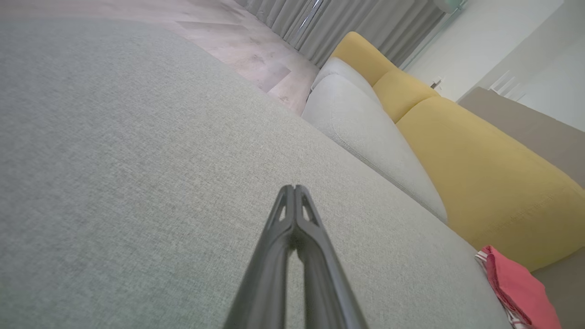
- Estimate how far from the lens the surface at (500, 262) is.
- Roughly 0.42 m
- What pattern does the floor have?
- Wood-grain planks
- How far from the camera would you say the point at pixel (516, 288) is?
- Roughly 0.39 m
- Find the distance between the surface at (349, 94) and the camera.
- Roughly 1.06 m
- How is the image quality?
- The image is slightly hazy and soft, with washed-out colours.
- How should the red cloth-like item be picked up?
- Pinch a loose edge gently and lift
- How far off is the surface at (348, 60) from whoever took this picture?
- Roughly 2.52 m
